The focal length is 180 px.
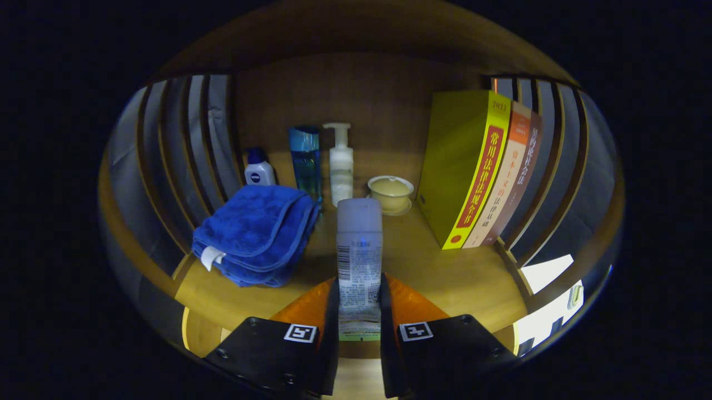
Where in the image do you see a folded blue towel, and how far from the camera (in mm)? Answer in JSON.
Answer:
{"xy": [256, 233], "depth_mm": 201}

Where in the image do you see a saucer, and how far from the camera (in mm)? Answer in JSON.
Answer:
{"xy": [398, 213], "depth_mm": 336}

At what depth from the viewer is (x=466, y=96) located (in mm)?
161

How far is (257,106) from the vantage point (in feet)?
0.90

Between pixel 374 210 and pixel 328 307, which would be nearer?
pixel 328 307

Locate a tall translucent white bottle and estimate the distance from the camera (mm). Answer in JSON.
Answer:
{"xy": [359, 250], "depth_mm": 115}

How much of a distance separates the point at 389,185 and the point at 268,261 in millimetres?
239

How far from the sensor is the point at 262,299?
18.2 cm

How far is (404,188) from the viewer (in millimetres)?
314

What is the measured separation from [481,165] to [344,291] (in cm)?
20.6

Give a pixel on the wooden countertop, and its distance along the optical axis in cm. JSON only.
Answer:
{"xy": [461, 278], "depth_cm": 21.7}

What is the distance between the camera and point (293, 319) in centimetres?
7.4

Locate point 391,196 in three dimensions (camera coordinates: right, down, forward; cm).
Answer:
(5.2, -2.1, 30.3)

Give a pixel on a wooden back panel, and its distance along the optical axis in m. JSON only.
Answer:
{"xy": [356, 94], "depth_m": 0.270}

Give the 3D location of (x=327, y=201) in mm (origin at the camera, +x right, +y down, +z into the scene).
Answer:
(-73, -13, 393)

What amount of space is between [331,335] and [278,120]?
38.6 centimetres

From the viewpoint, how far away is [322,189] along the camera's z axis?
1.307ft

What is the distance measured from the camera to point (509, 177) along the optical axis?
0.591 ft

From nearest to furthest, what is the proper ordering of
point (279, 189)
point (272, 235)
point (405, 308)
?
point (405, 308) < point (272, 235) < point (279, 189)

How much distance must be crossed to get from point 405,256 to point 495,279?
0.16 metres

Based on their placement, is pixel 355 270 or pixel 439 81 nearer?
pixel 355 270

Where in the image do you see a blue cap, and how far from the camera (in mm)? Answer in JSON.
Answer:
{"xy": [256, 155], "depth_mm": 315}

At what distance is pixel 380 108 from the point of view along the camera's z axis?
286 mm
